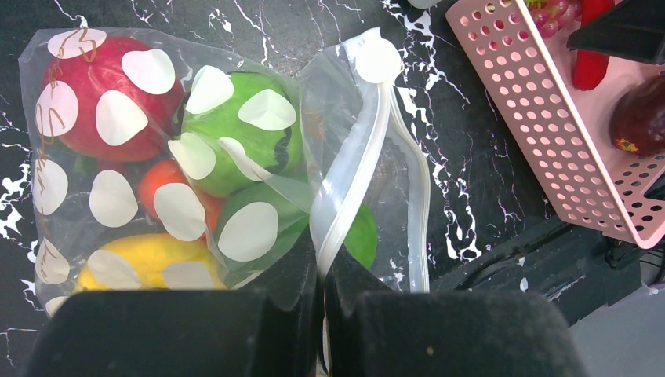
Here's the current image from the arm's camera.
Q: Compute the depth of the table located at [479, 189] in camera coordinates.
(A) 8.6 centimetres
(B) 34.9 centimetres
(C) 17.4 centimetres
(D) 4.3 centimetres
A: (B) 34.9 centimetres
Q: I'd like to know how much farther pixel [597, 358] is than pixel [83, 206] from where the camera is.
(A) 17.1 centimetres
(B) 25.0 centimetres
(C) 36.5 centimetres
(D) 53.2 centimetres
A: (B) 25.0 centimetres
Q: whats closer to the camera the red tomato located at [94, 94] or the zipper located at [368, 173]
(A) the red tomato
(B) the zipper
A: (B) the zipper
